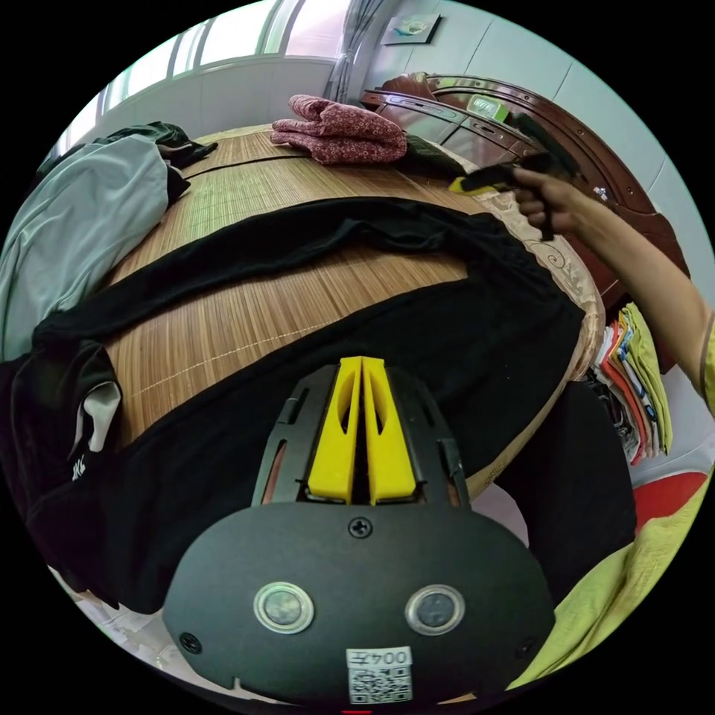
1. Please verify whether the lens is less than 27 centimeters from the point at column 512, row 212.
No
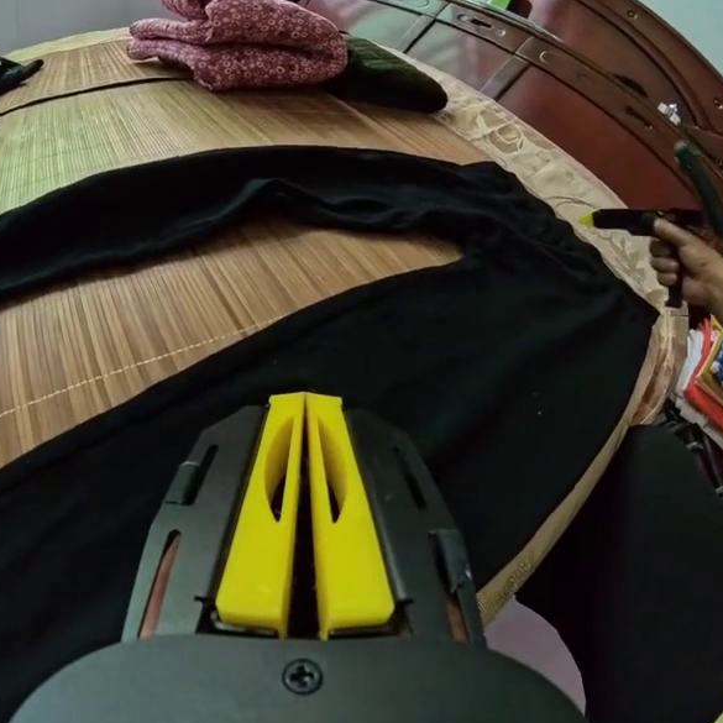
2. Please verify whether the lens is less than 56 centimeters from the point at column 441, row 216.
Yes
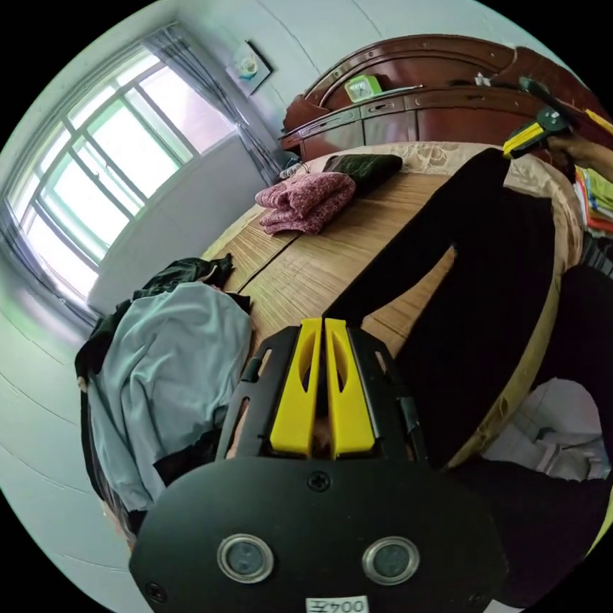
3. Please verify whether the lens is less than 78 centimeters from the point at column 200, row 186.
No
